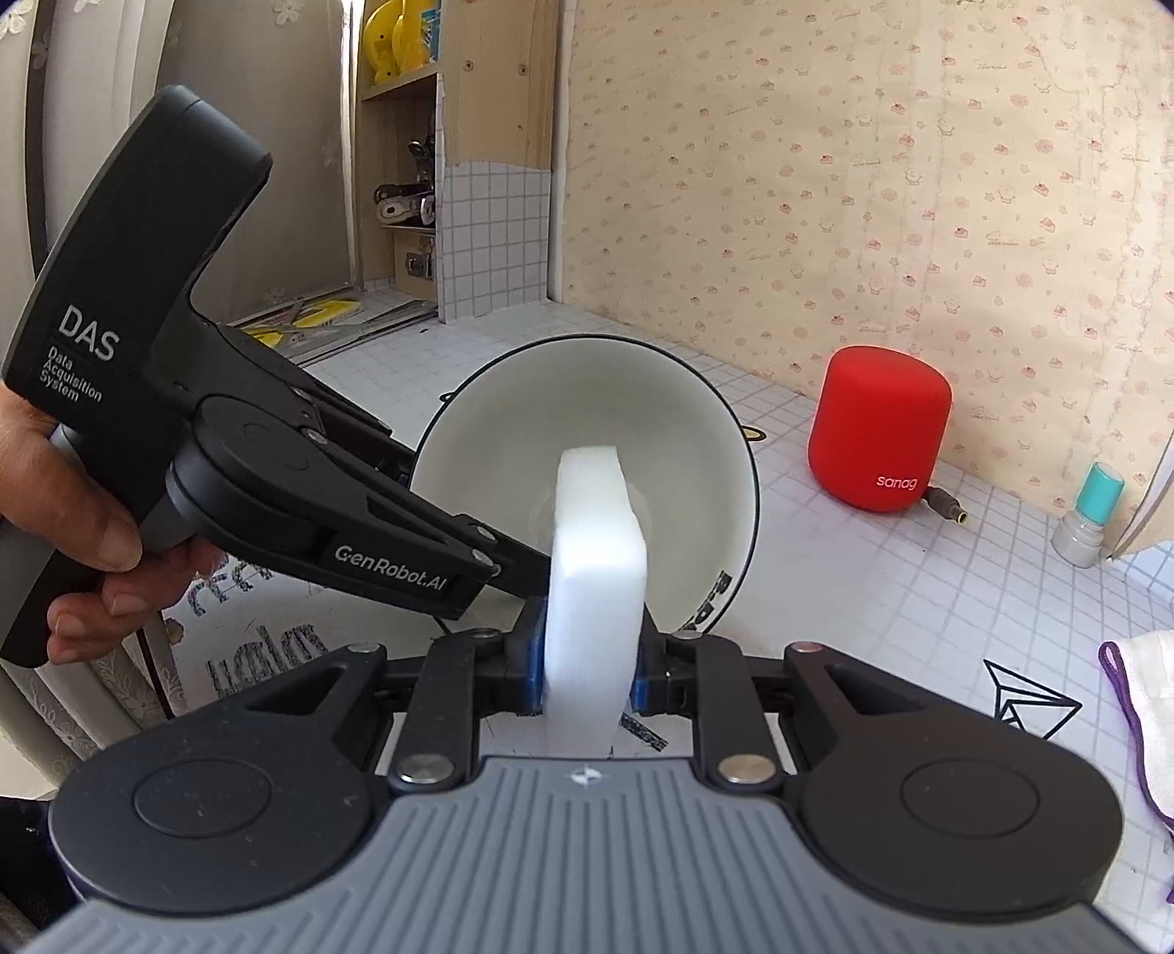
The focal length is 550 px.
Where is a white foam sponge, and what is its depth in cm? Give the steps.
Position in the image: (597, 580)
Edge pixels: (548, 598), (644, 605)
Span in pixels = √((644 − 548)² + (605 − 598)²) = 96 px
True span ≈ 1.7 cm
Depth = focal length × true span ÷ span in pixels = 550 × 1.7 ÷ 96 = 9.7 cm
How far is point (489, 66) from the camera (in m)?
0.404
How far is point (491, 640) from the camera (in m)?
0.098
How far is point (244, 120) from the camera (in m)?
0.408
